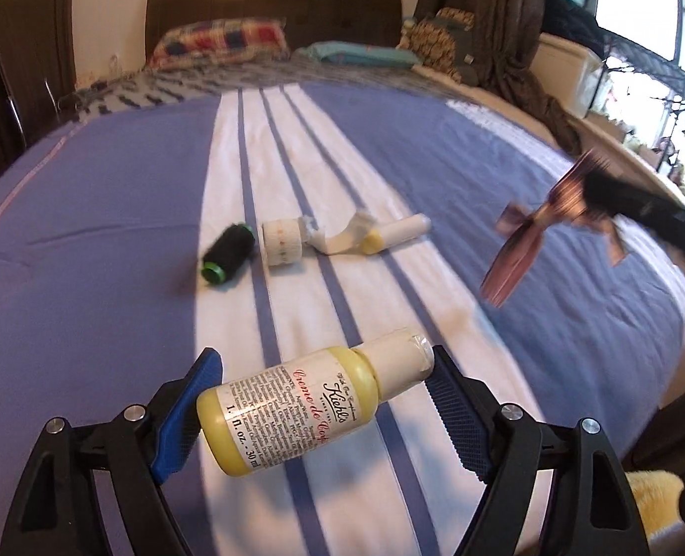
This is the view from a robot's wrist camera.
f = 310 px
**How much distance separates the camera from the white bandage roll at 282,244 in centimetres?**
approximately 20.8 cm

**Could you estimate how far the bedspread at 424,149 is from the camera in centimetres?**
approximately 43.1 cm

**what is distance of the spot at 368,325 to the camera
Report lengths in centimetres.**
approximately 19.9 cm

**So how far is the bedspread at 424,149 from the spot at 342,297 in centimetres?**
approximately 32.6 cm

